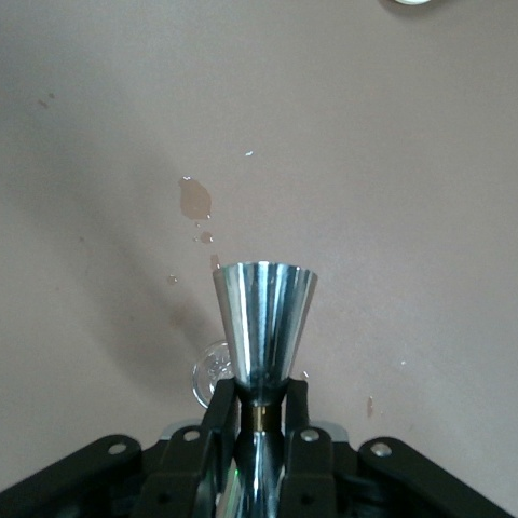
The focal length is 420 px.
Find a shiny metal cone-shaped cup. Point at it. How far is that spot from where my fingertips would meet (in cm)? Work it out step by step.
Where the fingertips would meet: at (260, 421), depth ~ 16.4 cm
Shiny metal cone-shaped cup: at (263, 297), depth ~ 15.0 cm
Ahead = object depth - fingertip depth = 15.0 - 16.4 = -1.4 cm
Right of the fingertips ~ 0.2 cm
Down from the fingertips ~ -5.0 cm
Distance = sqrt(ahead**2 + right**2 + down**2) = sqrt((-1.4)**2 + 0.2**2 + (-5.0)**2) = 5.2 cm
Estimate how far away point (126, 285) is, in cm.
33.0
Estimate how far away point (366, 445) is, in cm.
11.4
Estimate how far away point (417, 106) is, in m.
0.344
